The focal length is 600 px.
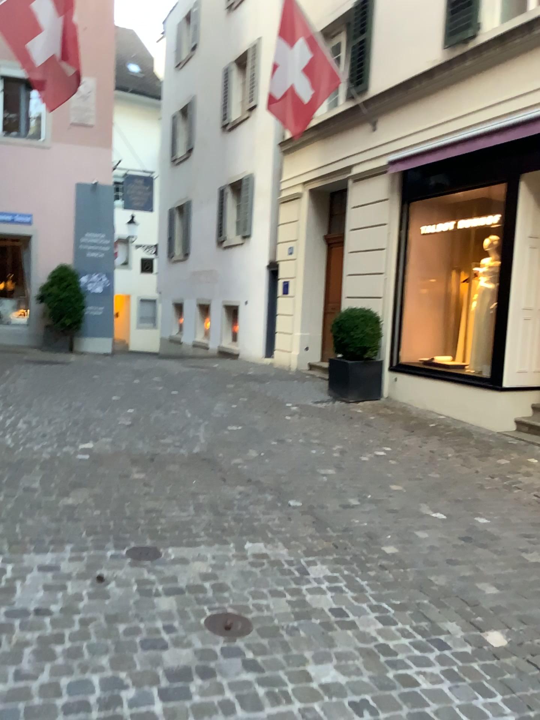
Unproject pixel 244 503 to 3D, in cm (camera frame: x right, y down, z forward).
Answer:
(-17, 105, 414)

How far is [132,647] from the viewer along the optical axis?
7.52 ft

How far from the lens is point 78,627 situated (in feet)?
7.81

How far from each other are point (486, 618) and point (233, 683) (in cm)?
140

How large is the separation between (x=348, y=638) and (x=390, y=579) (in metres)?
0.71

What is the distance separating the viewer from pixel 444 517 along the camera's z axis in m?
4.30

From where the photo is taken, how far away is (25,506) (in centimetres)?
359

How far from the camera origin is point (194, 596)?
2.75 m

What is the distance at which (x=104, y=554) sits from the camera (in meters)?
3.08

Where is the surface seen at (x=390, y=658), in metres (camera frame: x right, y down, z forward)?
(0.50, 1.25, 2.44)

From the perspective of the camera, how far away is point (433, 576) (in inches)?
129

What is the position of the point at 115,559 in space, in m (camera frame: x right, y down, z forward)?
(-0.78, 1.05, 3.03)

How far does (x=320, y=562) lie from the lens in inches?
129

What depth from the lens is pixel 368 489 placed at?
4766 millimetres
